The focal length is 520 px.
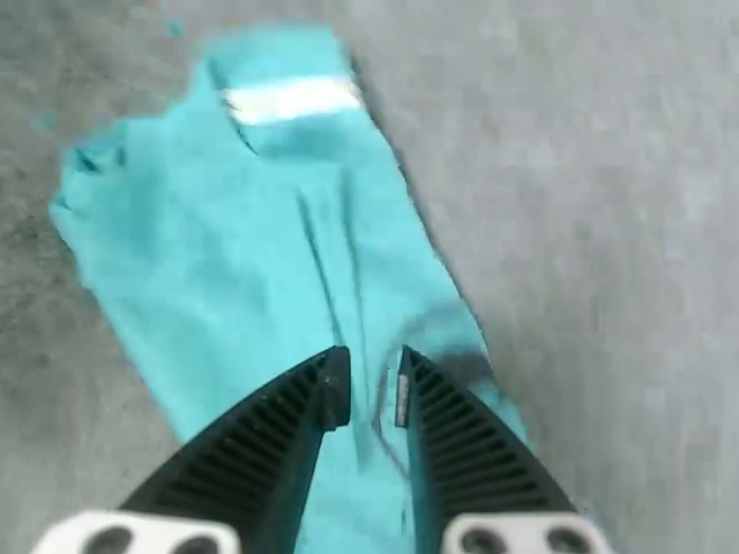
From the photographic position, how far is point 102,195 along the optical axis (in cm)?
18.9

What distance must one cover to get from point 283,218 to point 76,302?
8.2cm

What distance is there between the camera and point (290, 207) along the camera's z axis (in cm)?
19.9

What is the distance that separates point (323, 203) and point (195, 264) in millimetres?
54

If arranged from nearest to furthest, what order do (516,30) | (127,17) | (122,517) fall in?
(122,517) → (127,17) → (516,30)

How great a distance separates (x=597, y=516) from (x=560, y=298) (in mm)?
106

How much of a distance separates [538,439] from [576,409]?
2.2 cm

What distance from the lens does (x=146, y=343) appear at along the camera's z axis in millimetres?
197

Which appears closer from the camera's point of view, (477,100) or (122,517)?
(122,517)

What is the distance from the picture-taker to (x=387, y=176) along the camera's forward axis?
0.677ft

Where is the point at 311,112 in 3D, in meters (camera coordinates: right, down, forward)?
(-0.027, -0.063, 0.197)

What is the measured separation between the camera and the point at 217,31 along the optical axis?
191 mm

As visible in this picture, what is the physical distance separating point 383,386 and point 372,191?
8.0 cm

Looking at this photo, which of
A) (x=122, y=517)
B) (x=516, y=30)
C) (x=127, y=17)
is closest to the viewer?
(x=122, y=517)

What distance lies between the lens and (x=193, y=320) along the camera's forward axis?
0.199m

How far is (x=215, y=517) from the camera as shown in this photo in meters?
0.079

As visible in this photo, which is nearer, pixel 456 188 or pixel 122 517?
pixel 122 517

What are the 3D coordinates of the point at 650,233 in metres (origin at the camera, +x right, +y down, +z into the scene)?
(0.120, -0.019, 0.232)

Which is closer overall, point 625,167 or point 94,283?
point 94,283

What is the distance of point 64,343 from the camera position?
0.194 metres

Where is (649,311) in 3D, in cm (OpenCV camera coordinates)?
(12.1, 1.5, 23.6)

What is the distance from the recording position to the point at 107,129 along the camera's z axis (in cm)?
18.9
